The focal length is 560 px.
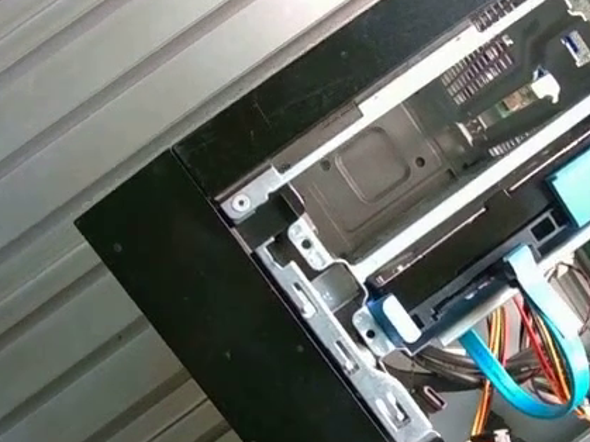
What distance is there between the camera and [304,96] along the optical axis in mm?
164

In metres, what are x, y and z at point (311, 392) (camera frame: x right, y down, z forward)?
(0.005, 0.051, 0.163)

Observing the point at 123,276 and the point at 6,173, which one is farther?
the point at 6,173

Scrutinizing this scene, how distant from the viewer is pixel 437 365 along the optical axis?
0.263 m

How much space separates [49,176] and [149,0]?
11.7cm

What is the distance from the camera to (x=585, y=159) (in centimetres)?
17.8

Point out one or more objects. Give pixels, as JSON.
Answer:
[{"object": "light blue flat data cable", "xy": [579, 369]}]

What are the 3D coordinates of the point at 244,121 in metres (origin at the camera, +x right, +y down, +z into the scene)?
(-0.014, -0.028, 0.164)

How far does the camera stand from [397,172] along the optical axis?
33.4 centimetres

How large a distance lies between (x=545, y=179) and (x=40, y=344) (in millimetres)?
293

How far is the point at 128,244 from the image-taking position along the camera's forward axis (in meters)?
0.164

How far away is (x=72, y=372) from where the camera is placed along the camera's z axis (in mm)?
336

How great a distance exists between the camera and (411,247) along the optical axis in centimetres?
18.6

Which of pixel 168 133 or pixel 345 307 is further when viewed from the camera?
pixel 168 133

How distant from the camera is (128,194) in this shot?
164 mm

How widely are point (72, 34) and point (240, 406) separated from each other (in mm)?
264

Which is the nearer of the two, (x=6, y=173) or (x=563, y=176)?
(x=563, y=176)

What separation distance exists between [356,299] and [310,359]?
0.030m
